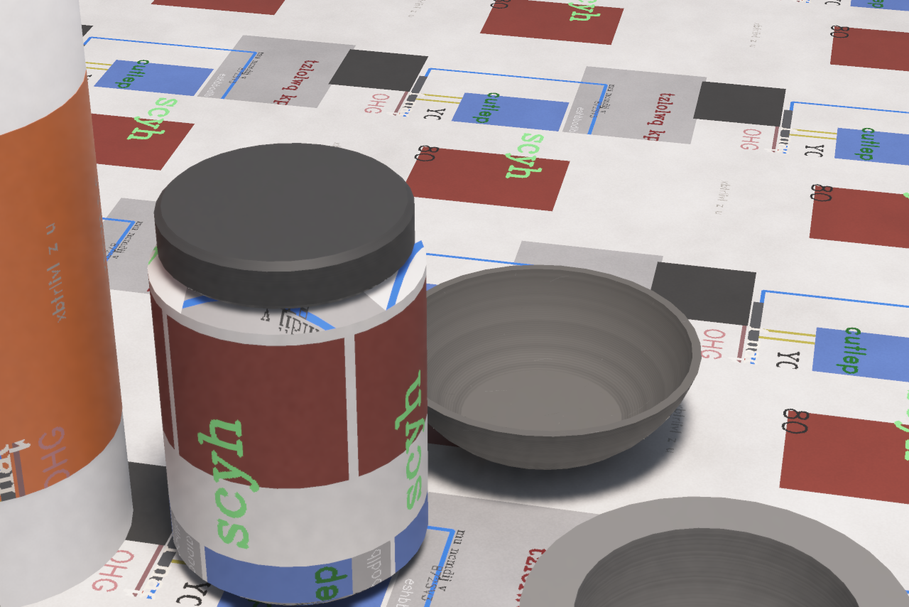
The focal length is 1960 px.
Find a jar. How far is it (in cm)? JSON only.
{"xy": [292, 370], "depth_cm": 53.8}
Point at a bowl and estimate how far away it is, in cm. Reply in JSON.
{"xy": [553, 364], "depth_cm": 69.1}
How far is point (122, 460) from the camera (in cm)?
60.7
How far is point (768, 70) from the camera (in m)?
0.913
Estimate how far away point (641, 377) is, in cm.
67.4
